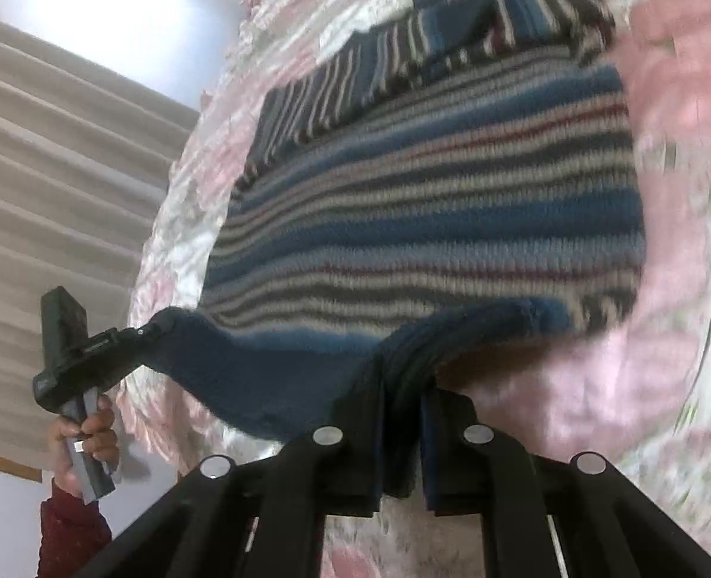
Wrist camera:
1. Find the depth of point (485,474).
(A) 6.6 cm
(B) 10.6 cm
A
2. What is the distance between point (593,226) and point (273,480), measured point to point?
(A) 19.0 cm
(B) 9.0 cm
A
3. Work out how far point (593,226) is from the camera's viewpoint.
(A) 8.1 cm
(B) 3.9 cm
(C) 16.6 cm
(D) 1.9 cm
C
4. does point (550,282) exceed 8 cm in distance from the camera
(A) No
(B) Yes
B
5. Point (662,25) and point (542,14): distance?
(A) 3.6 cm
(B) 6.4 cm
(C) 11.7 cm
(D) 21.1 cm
C
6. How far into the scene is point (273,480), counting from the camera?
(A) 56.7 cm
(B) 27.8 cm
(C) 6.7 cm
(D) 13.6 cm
C
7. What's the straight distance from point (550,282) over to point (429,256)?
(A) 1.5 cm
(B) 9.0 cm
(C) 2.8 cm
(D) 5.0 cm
B
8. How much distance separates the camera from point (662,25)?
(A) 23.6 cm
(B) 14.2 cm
B
